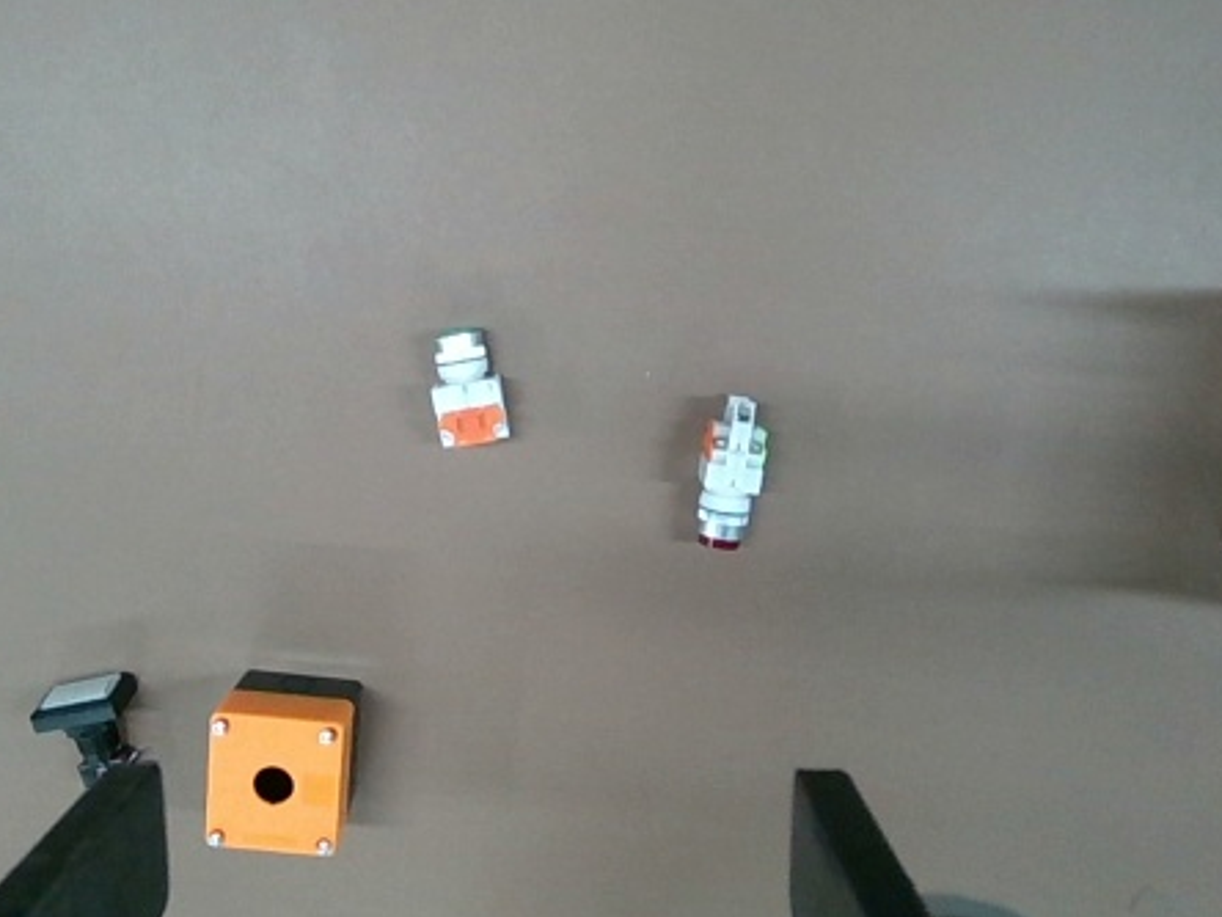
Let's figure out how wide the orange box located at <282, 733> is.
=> 0.077 m.
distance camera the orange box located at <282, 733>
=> 0.572 m.
